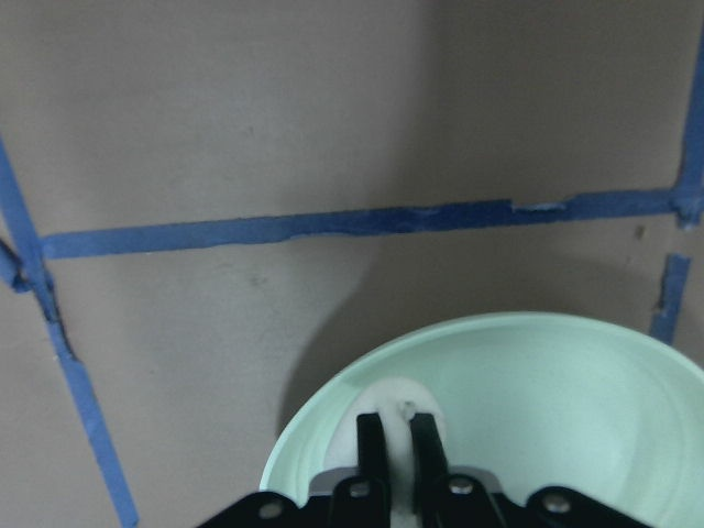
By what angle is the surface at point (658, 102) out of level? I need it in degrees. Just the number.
0
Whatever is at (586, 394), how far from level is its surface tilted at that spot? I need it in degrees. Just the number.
12
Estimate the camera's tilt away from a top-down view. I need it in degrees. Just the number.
24
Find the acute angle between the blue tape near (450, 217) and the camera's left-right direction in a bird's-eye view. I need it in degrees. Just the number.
5
